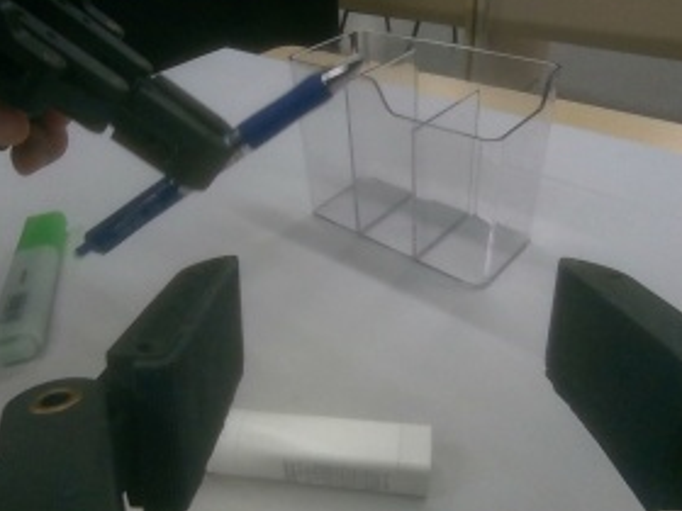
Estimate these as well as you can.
Prompt: 5 centimeters wide hole, the green-capped highlighter marker at (28, 285) pass or not
(A) No
(B) Yes
Response: (B)

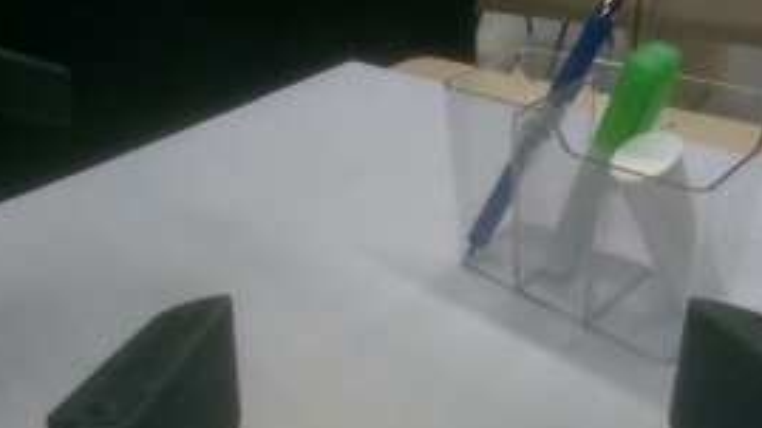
Prompt: 0.8 centimeters wide hole, the green cap at (610, 148) pass or not
(A) Yes
(B) No
Response: (B)

